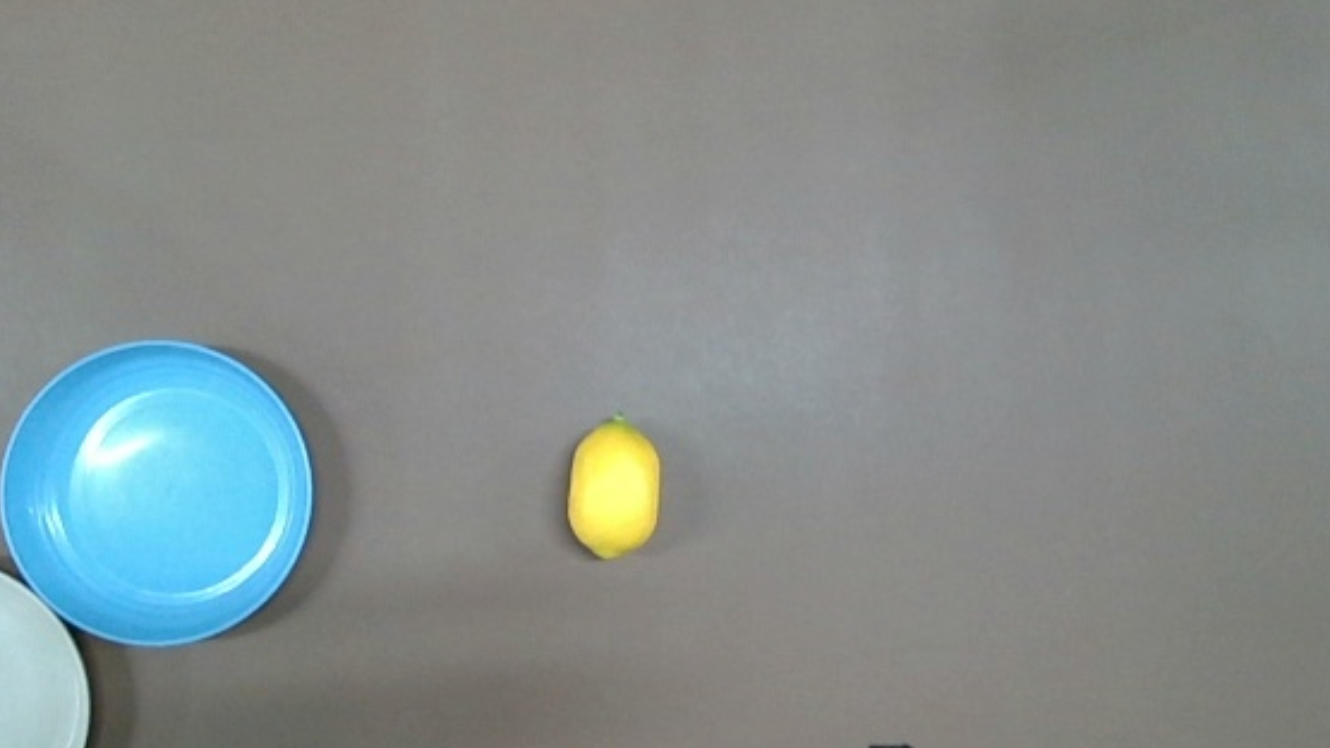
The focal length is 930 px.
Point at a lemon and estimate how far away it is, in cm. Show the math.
Location: (617, 473)
Edge pixels: (613, 418), (613, 557)
Size in pixels = 557 - 418 = 139 px
Real size ~ 8.9 cm
Depth = focal length * real size / size in pixels = 930 * 8.9 / 139 = 59.5 cm
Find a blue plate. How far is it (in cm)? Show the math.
Location: (159, 466)
Edge pixels: (1, 492), (310, 492)
Size in pixels = 310 - 1 = 309 px
Real size ~ 19.5 cm
Depth = focal length * real size / size in pixels = 930 * 19.5 / 309 = 58.7 cm
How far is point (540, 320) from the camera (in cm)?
63.6
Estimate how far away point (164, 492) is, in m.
0.612
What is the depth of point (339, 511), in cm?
62.6
